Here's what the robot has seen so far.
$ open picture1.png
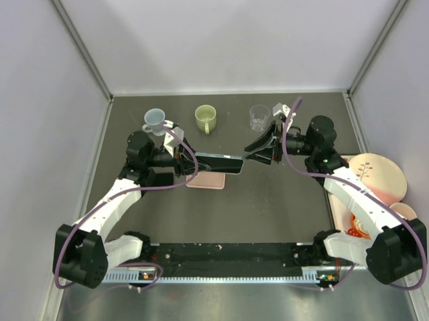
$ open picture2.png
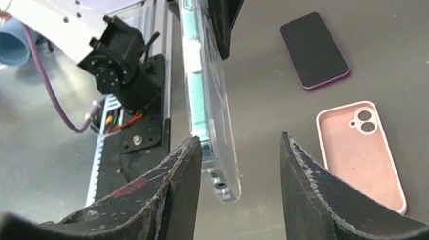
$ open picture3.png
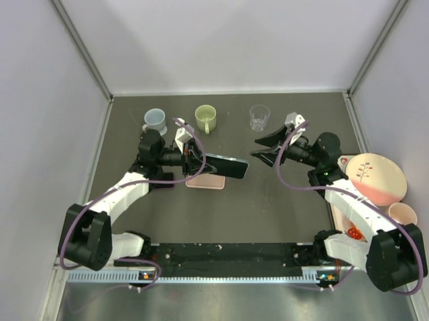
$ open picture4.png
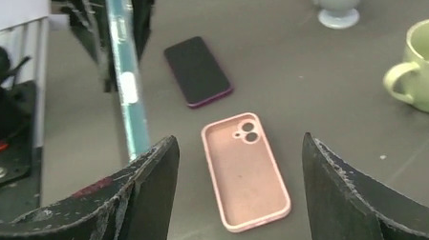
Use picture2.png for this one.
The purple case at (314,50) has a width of 6.8cm.
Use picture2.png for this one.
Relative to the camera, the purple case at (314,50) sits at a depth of 56.2cm.
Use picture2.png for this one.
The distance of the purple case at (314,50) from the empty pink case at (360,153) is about 18.6cm.
